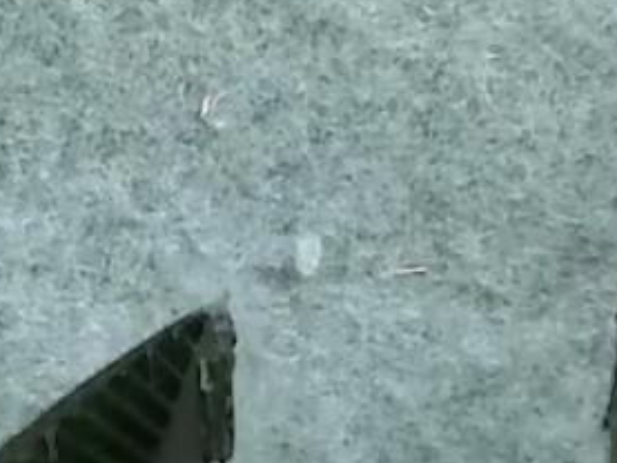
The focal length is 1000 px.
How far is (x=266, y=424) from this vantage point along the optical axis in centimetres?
15.0

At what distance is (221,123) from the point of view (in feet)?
0.48

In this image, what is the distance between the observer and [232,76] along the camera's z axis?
0.473 feet

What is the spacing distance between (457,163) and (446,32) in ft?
0.06

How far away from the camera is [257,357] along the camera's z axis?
0.15 metres

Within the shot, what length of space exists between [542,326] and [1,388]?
8.1cm

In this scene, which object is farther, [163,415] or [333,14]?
[333,14]

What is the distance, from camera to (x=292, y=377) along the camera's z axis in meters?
0.15

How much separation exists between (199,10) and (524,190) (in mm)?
53

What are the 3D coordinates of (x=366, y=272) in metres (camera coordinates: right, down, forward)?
(0.008, 0.006, 0.147)

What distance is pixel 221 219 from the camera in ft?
0.48

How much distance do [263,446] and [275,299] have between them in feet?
0.07

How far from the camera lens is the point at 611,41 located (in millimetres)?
141

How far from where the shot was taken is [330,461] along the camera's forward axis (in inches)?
5.94

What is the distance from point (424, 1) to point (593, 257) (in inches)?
1.72

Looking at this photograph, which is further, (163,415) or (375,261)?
(375,261)

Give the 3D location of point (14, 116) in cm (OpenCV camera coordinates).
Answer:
(-4.3, -1.7, 14.7)

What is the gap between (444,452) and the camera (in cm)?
15.0

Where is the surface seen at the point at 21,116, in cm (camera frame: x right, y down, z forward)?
(-4.2, -1.7, 14.7)

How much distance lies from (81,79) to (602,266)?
8.0cm
